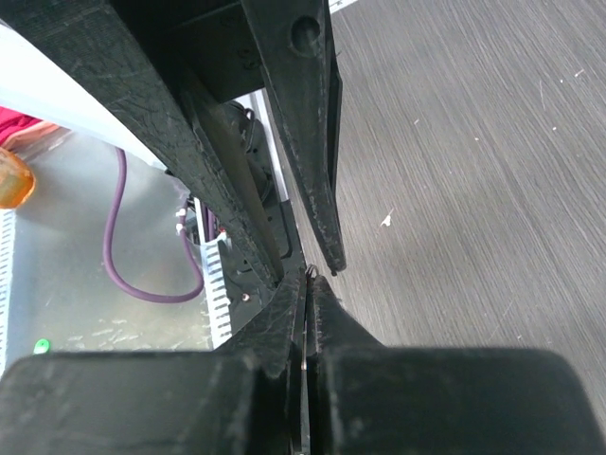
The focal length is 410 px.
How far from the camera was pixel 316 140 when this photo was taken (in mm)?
117

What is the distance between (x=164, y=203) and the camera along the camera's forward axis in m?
0.565

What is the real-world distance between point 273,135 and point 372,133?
131 mm

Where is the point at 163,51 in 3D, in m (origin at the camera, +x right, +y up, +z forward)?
(-0.036, 0.046, 0.108)

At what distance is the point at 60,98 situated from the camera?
33.2 centimetres

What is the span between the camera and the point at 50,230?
2.084 ft

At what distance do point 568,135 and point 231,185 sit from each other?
39.6cm

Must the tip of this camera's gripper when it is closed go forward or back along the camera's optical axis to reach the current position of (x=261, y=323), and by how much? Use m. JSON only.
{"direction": "back", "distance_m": 0.054}

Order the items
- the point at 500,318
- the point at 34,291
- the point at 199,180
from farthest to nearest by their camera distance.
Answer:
the point at 34,291
the point at 500,318
the point at 199,180

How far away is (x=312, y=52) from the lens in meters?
0.104

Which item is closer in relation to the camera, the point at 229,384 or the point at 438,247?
the point at 229,384

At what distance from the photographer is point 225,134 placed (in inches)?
5.41

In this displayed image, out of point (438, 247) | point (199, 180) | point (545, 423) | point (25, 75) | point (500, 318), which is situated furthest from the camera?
point (438, 247)

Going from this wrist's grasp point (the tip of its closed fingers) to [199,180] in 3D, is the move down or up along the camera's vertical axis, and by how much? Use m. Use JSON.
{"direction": "up", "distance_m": 0.034}

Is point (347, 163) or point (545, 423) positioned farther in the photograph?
point (347, 163)

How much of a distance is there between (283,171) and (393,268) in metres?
0.184

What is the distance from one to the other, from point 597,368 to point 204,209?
0.450m

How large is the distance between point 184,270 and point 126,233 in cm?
12.1

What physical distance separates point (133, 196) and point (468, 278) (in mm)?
459

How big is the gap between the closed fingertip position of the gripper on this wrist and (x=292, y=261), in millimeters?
311

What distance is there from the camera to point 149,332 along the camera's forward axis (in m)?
0.500

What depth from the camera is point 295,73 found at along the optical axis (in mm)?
106

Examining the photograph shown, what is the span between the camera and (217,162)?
0.119 meters

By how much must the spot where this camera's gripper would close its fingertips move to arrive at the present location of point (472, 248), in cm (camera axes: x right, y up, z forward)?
(16.2, -0.1, 24.1)

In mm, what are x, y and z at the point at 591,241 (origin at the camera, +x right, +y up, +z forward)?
(257, -12, 354)

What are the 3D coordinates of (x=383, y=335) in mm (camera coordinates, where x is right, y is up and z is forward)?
(78, -105, 396)

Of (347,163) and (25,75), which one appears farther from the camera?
(347,163)
